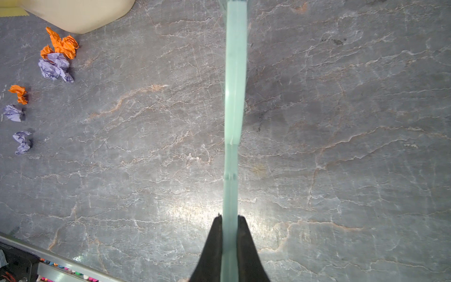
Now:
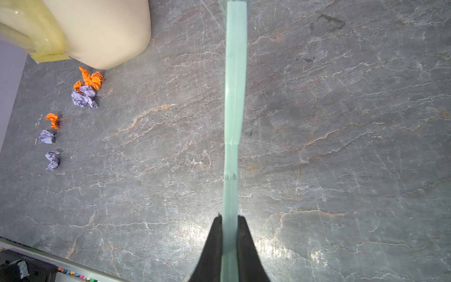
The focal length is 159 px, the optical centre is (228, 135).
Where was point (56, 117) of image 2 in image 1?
[22, 90]
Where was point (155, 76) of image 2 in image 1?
[143, 48]
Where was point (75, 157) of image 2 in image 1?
[50, 140]
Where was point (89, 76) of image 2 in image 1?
[60, 41]
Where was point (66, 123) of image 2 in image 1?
[36, 97]
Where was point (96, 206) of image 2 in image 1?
[78, 198]
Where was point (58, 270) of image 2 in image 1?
[40, 260]
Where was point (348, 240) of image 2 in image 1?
[361, 257]
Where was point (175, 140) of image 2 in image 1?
[168, 130]
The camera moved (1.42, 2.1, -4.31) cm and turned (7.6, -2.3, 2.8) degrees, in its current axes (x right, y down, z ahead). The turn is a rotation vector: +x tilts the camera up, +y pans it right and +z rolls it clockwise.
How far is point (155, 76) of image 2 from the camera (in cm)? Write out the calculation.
Match in image 1: (143, 48)
Lens distortion: small, but non-square pixels can throw off triangulation
Estimated depth: about 34.0 cm
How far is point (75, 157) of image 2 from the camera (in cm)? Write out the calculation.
Match in image 1: (50, 140)
Lens distortion: small
Without the rotation = (50, 140) rotated by (-7.6, 2.3, -2.8) degrees = (62, 169)
Shift in x = 62 - 75 = -13 px
Pixels from centre = 62 - 228 = -166 px
Depth = (focal length * move right - pixels from centre * move ahead) / shift = (159 * 1.42 - (-166) * (-4.31)) / (-13) = (225.78 - 715.46) / (-13) = -489.68 / (-13) = 37.7 cm
